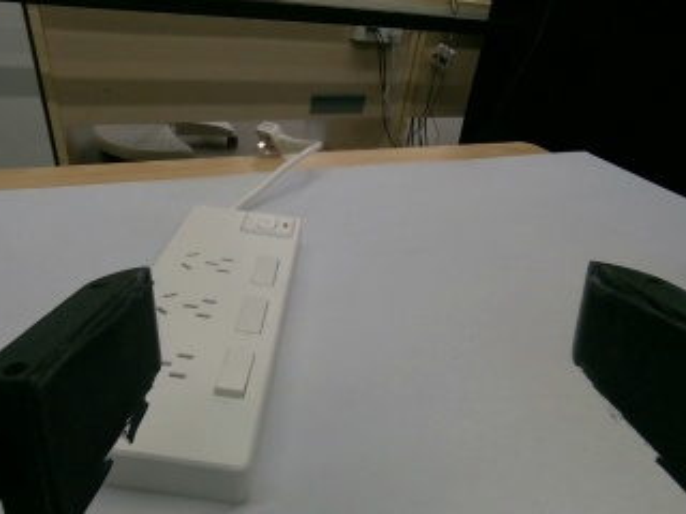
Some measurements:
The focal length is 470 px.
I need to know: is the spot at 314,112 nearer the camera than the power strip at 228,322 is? No.
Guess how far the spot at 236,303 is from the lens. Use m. ~0.268 m.
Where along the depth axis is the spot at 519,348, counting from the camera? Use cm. ~31.1 cm.
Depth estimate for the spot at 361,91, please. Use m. ~1.620 m.
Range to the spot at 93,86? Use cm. ~127.0 cm.
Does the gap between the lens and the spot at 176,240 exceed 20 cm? Yes.
